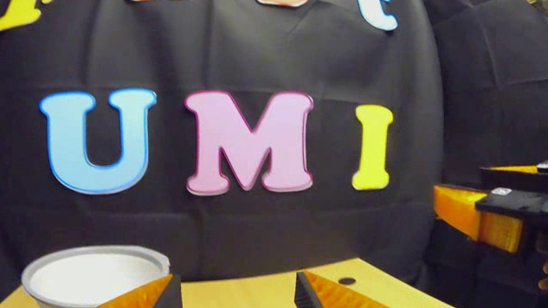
<question>Please compare pixel (92, 96) and pixel (373, 205) and say which is nearer to the camera.</question>
<answer>Pixel (92, 96), it seems.</answer>
<question>Quick sanity check: pixel (333, 162) more than 1.4 metres out from the camera? True or false?</question>
<answer>false</answer>
<question>i need the depth for pixel (193, 128)
(in meters)</question>
<answer>Close to 0.666 metres.</answer>
<question>Depth of pixel (273, 206) from the viewer in meters?</question>
<answer>About 0.755 metres.</answer>
